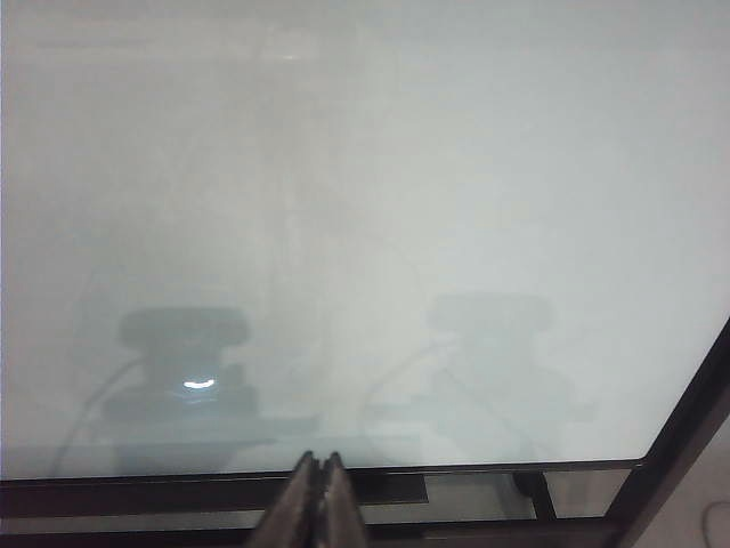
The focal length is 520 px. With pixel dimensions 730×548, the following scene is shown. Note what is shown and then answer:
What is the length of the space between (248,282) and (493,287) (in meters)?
0.179

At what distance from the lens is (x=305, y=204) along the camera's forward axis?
327 mm

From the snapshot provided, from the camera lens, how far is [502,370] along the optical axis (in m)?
0.448

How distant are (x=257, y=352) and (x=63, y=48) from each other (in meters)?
0.239

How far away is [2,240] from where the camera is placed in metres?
0.327

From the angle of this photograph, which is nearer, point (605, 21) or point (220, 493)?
point (605, 21)

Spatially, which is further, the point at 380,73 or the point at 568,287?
the point at 568,287

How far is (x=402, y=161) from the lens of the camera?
0.314m

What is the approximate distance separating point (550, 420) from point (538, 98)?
0.326 metres

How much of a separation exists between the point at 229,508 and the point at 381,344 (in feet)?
0.784

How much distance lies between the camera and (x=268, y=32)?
0.262 m

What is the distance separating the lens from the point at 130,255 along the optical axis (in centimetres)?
34.2

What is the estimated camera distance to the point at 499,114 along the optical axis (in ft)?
0.983

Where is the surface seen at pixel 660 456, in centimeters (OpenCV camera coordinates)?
(30.9, 19.6, 55.5)

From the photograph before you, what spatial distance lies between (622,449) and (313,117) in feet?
1.557

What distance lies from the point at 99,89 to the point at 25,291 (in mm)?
164

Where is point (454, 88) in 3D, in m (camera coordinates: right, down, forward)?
(0.046, -0.102, 0.288)

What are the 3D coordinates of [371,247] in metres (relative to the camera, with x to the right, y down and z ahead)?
(0.000, -0.017, 0.352)

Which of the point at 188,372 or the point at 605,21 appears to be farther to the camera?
the point at 188,372

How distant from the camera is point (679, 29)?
27.6 centimetres

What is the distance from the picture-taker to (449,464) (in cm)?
53.7
